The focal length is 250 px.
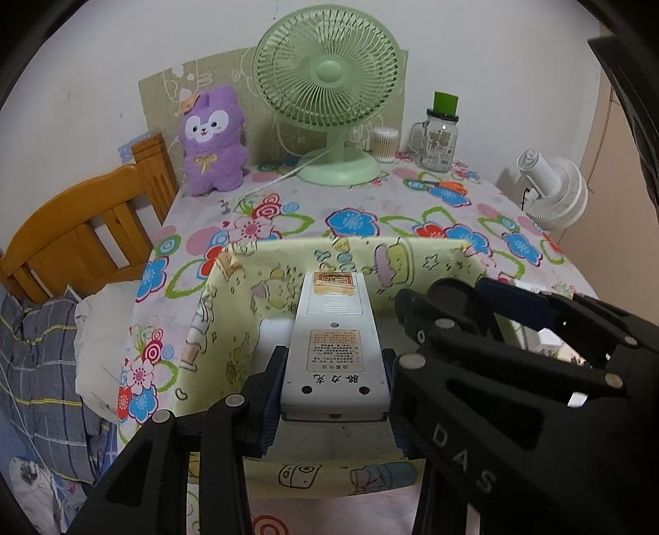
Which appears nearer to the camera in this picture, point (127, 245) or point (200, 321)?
point (200, 321)

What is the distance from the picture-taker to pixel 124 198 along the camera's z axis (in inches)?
16.35

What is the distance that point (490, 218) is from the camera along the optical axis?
376 millimetres

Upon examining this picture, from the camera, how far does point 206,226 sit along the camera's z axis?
14.17 inches

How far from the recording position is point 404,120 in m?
0.515

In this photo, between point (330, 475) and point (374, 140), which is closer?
point (330, 475)

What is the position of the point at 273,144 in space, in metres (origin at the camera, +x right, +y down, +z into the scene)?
(-0.132, -0.321, 0.492)

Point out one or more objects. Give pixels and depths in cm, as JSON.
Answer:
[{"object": "white remote control", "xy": [334, 348], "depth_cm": 11.5}, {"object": "open yellow fabric bin", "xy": [230, 312], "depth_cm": 16.7}]

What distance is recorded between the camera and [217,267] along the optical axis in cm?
16.1

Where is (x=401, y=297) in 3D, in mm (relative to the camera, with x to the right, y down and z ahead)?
(35, 5, 124)

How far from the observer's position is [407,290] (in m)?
0.124

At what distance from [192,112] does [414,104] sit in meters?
0.505

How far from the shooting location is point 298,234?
33.7 centimetres

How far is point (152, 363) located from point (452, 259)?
0.998 feet

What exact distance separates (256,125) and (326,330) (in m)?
0.516

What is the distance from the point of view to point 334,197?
0.402 meters

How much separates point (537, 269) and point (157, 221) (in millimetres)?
799

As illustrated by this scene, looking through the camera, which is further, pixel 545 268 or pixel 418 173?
pixel 418 173
